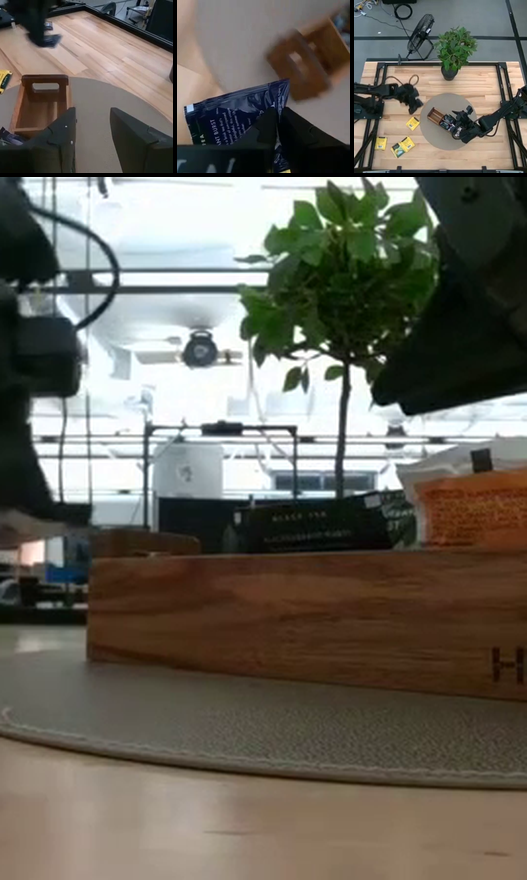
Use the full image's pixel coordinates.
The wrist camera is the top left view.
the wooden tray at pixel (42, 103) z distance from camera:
0.263 m
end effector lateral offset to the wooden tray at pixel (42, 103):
0.073 m left
